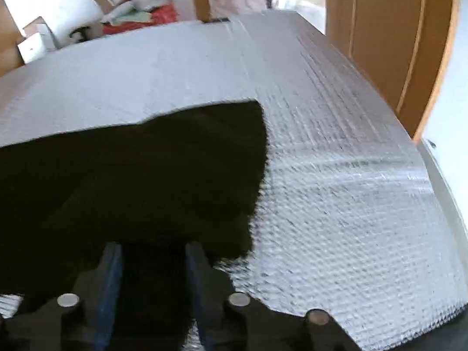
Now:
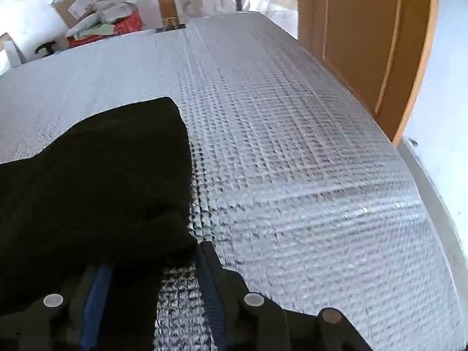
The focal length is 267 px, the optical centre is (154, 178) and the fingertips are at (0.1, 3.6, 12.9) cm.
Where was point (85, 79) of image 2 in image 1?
[139, 68]
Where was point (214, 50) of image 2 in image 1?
[259, 45]
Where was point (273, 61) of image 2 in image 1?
[312, 58]
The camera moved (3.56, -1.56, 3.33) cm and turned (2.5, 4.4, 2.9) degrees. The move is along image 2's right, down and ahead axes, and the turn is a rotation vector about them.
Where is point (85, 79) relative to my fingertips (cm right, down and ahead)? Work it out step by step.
Same point in image 1: (139, 68)
Lens distortion: too large to triangulate
Estimated depth ≈ 30.9 cm
Right of the camera ≈ -8.6 cm
Down from the camera ≈ -12.3 cm
From the fingertips = (right, down, depth) − fingertips = (-8.6, -12.3, 30.9) − (0.1, 3.6, 12.9) = (-8.7, -15.9, 18.0) cm
Between the fingers? no
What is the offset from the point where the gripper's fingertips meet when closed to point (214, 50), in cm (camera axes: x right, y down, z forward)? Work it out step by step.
Same point in image 1: (259, 45)
Lens distortion: too large to triangulate
Estimated depth ≈ 28.6 cm
Right of the camera ≈ 7.2 cm
Down from the camera ≈ -15.2 cm
From the fingertips = (right, down, depth) − fingertips = (7.2, -15.2, 28.6) − (0.1, 3.6, 12.9) = (7.1, -18.8, 15.7) cm
Between the fingers? no
